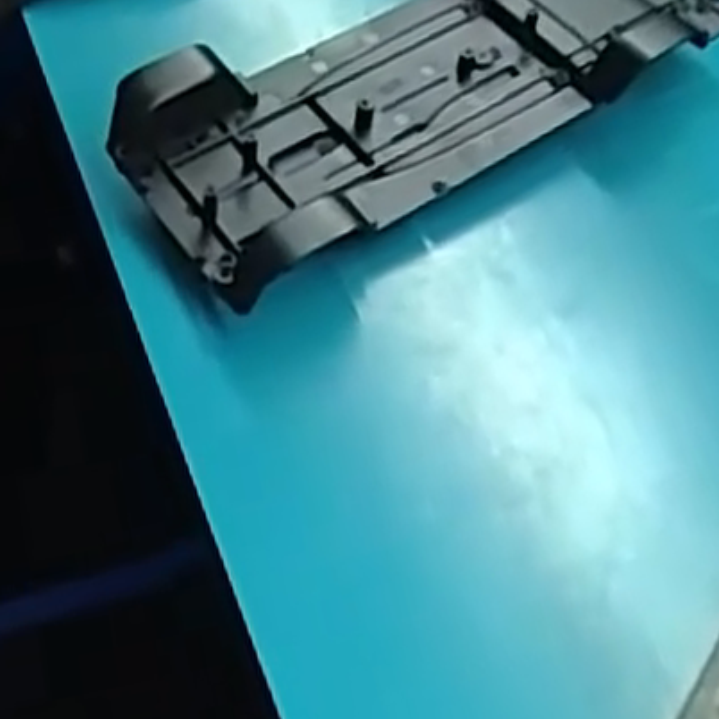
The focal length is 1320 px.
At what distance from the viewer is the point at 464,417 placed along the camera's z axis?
0.351m

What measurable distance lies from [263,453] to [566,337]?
0.089m

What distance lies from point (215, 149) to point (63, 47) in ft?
0.270

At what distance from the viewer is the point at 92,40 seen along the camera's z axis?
0.430 m

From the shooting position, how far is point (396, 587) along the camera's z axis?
326mm

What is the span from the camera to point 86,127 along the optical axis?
40.1 cm

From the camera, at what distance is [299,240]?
345 mm

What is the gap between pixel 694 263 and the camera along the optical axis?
15.20 inches

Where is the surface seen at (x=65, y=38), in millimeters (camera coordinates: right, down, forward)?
(-98, -107, 427)

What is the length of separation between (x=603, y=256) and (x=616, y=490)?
78 millimetres

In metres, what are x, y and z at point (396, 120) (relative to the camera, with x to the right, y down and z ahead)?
(0.011, -0.071, 0.392)

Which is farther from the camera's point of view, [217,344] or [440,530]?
[217,344]

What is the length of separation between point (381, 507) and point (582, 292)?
0.296 feet

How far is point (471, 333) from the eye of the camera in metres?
0.364

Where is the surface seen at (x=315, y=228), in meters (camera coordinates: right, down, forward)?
(-0.012, -0.034, 0.346)

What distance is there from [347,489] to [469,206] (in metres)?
0.103

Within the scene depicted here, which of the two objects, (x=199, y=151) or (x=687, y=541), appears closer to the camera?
(x=687, y=541)

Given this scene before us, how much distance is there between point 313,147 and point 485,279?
0.063 m

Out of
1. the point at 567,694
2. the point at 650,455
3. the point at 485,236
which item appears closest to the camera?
the point at 567,694

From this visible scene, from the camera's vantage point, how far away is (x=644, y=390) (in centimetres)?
35.9

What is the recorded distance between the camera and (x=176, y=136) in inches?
14.78

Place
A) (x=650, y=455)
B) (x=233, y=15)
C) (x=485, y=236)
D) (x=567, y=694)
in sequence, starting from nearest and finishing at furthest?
1. (x=567, y=694)
2. (x=650, y=455)
3. (x=485, y=236)
4. (x=233, y=15)
